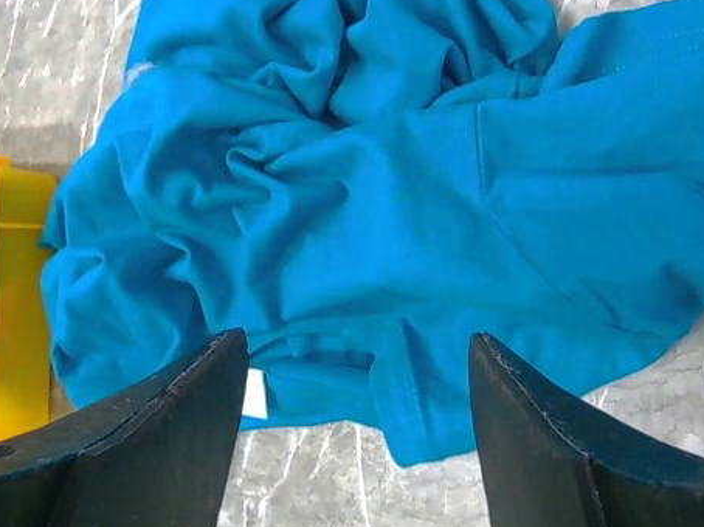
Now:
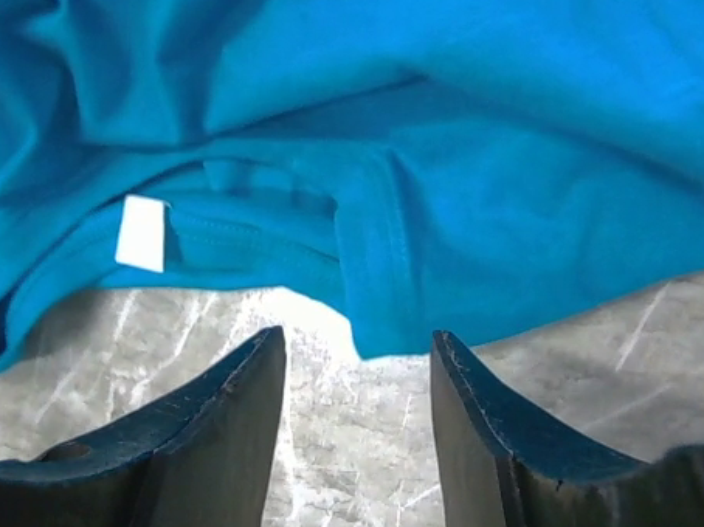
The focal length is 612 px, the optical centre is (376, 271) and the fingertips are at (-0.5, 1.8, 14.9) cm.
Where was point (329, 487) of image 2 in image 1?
out of view
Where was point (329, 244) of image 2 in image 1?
[368, 390]
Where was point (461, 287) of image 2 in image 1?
[455, 411]
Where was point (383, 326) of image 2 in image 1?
[408, 442]
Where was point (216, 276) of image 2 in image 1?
[303, 417]
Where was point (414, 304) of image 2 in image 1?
[425, 427]
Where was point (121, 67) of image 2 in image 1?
[226, 288]
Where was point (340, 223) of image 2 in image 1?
[372, 376]
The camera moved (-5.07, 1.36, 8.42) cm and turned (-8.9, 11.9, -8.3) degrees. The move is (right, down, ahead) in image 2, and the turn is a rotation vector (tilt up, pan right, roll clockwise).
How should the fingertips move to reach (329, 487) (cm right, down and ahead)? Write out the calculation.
Match in image 1: out of view, so can't triangulate
Estimated depth ≈ 22.2 cm
Right of the camera = (x - centre x) * depth / focal length = (329 - 376) * 22.2 / 612 = -1.7 cm
Down from the camera = (y - centre y) * depth / focal length = (487 - 271) * 22.2 / 612 = 7.8 cm
From the fingertips = (right, down, depth) - fingertips = (-1.7, 7.8, 22.2) - (-0.5, 1.8, 14.9) = (-1.2, 6.0, 7.3) cm
Would the fingertips close on that exact spot? no
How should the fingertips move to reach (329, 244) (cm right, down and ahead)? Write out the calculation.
Match in image 1: (368, 390)
Lens distortion: small
Without the rotation = (368, 390) rotated by (8.9, -11.9, 8.3) degrees = (230, 284)
Shift in x = 230 - 329 = -99 px
Pixels from centre = 230 - 376 = -146 px
Depth = (focal length * move right - pixels from centre * move ahead) / shift = (612 * (-5.07) - (-146) * 8.42) / (-99) = (-3102.84 - (-1229.32)) / (-99) = -1873.52 / (-99) = 18.9 cm
Right of the camera = (x - centre x) * depth / focal length = (329 - 376) * 18.9 / 612 = -1.5 cm
Down from the camera = (y - centre y) * depth / focal length = (244 - 271) * 18.9 / 612 = -0.8 cm
From the fingertips = (right, down, depth) - fingertips = (-1.5, -0.8, 18.9) - (-0.5, 1.8, 14.9) = (-1.0, -2.6, 4.0) cm
Would the fingertips close on that exact spot? no
